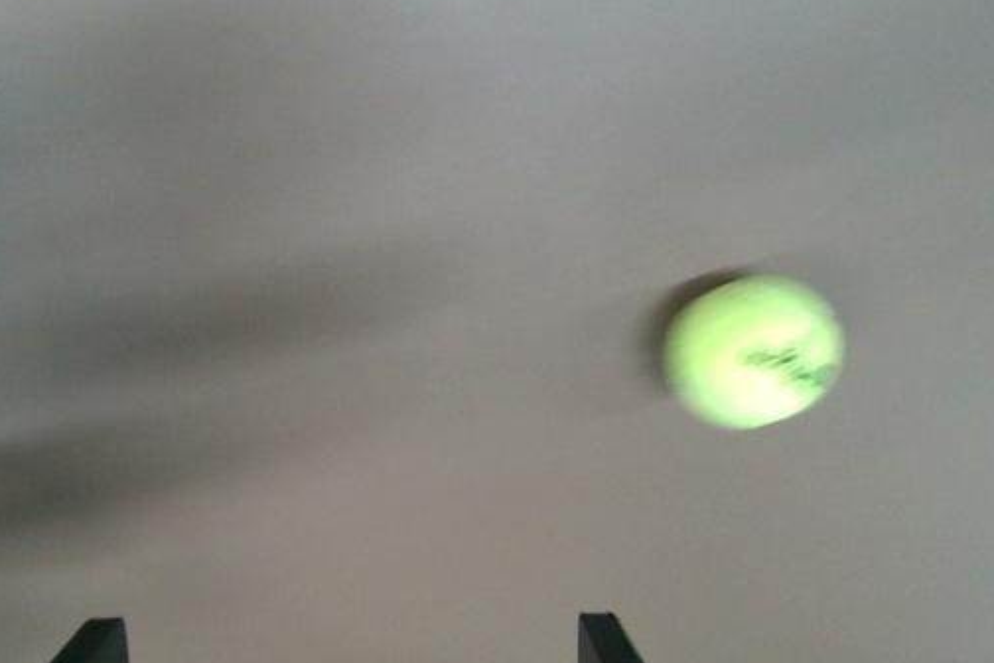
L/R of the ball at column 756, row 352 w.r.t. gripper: Right
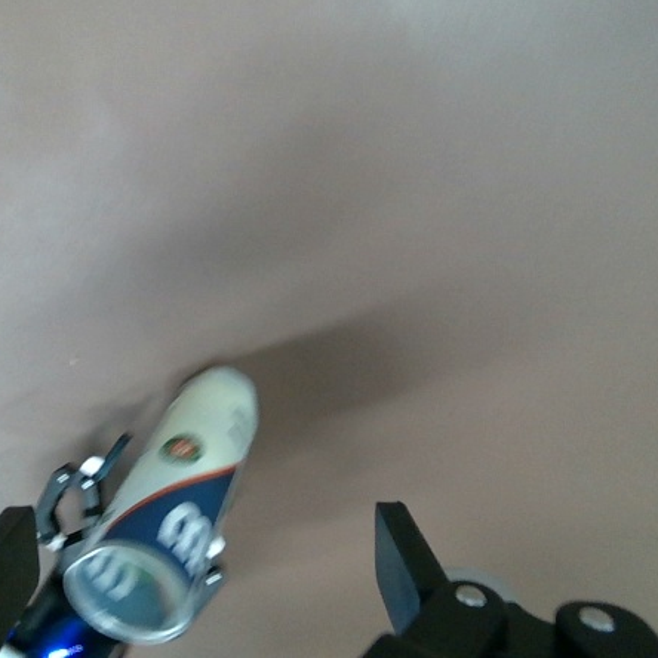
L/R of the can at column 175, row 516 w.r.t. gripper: Left
